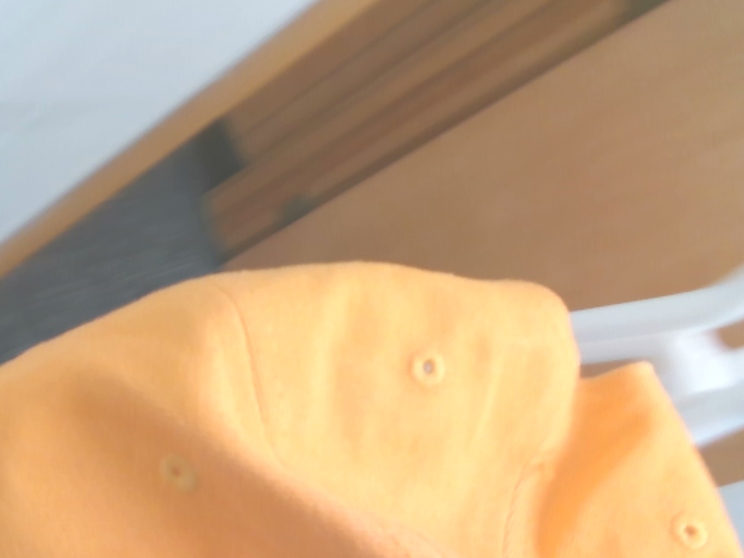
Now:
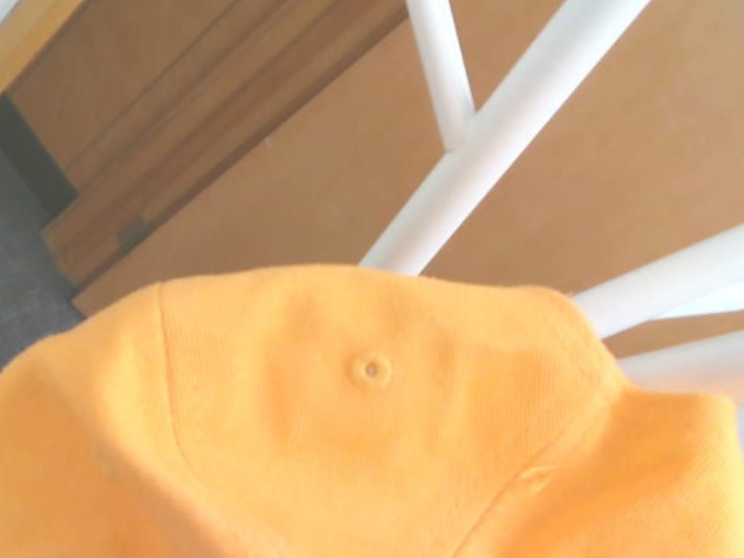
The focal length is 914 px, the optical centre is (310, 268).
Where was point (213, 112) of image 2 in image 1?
[394, 101]
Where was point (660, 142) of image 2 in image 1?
out of view
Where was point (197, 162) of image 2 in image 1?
[369, 148]
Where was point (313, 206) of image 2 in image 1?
[480, 204]
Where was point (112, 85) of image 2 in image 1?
[296, 64]
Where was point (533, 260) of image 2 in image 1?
[696, 288]
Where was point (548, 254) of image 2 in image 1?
[713, 284]
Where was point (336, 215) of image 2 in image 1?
[502, 216]
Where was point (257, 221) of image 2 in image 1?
[421, 212]
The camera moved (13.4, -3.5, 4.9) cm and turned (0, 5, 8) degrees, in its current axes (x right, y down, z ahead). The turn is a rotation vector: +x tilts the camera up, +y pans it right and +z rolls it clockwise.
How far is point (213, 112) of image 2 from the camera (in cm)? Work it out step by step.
Match in image 1: (394, 101)
Lens distortion: small
With the camera's turn undone = (394, 101) rotated by (0, -5, -8) degrees = (290, 97)
Disparity in x = 290 − 213 = 77 px
Pixels from centre = 290 − 310 = -20 px
Depth = (focal length × move right − pixels from centre × move ahead) ÷ disparity = (914 × 13.4 − (-20) × 4.9) ÷ 77 = (12247.6 − (-98)) ÷ 77 = 12345.6 ÷ 77 = 160.3 cm
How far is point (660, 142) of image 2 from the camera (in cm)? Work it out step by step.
Match in image 1: out of view, so can't triangulate
Depth by eye ≈ 140.5 cm
